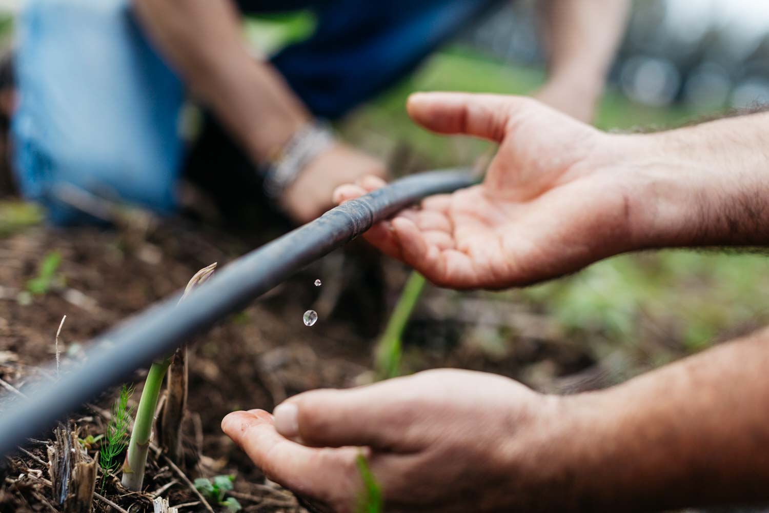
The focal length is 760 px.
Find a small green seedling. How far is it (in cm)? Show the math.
Position in the image: (397, 328)
Edge pixels: (380, 378), (417, 272)
Apparent span = √((417 − 380)² + (378 − 272)²) = 112 px
Physical span ≈ 7.7 cm
Distance from the camera = focal length × physical span ÷ apparent span = 760 × 7.7 ÷ 112 = 52.2 cm
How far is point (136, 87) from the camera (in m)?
0.749
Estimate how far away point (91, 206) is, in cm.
64.4
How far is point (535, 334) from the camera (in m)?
0.657
